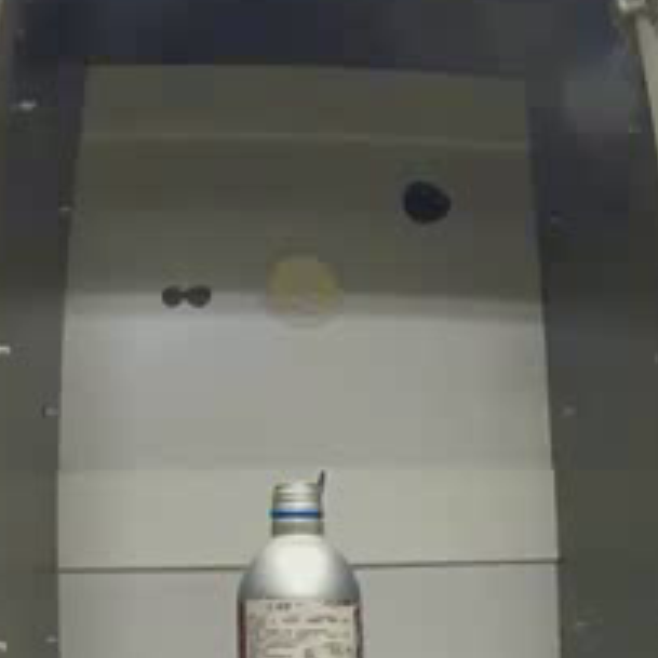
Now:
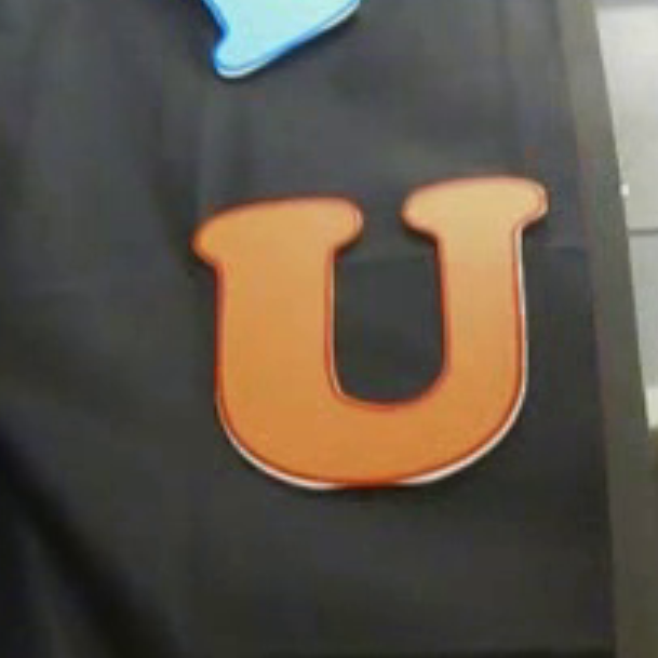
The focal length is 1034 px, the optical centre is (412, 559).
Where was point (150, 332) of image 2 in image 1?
out of view
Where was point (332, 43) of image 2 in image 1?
out of view
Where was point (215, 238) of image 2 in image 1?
out of view
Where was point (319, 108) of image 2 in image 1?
out of view
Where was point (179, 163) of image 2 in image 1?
out of view
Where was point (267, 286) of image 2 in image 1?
out of view
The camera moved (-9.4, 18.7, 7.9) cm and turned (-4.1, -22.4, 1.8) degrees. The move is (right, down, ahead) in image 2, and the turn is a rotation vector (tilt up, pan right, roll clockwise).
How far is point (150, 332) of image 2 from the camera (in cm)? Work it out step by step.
In image 1: out of view, so can't triangulate
Depth by eye ≈ 86.1 cm
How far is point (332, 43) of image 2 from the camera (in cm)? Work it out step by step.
In image 1: out of view, so can't triangulate
Depth by eye ≈ 87.2 cm
